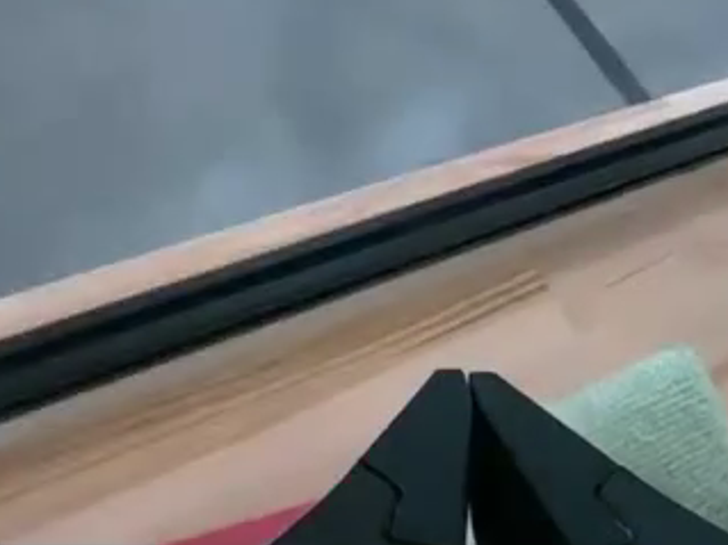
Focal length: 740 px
- If you measured straight from the surface at column 528, row 5 to the surface at column 619, row 87 with a ruler, what would you get? I need it in metres.
- 0.326 meters
- Depth reading at the surface at column 619, row 87? I need it in metres.
- 1.781 meters
- Could you work out the distance between the surface at column 103, row 293 and the surface at column 320, row 288? I need it in metres.
- 0.081 meters
